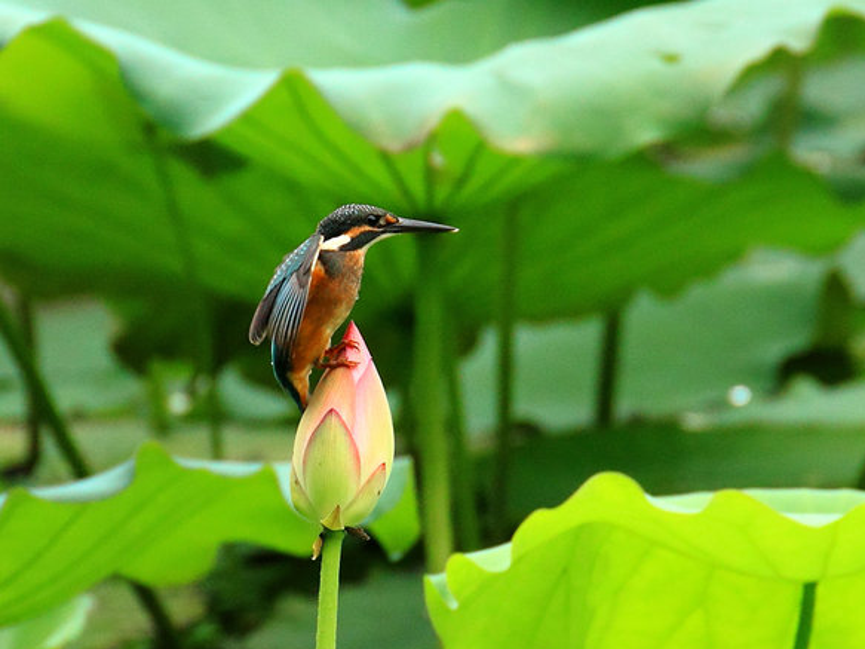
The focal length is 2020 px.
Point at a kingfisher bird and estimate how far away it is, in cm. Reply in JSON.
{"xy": [321, 290], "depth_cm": 97.5}
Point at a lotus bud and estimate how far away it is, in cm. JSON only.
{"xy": [343, 440], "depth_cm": 97.9}
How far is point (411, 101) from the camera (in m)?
1.384
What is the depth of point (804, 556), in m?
1.166
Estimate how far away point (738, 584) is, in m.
1.260
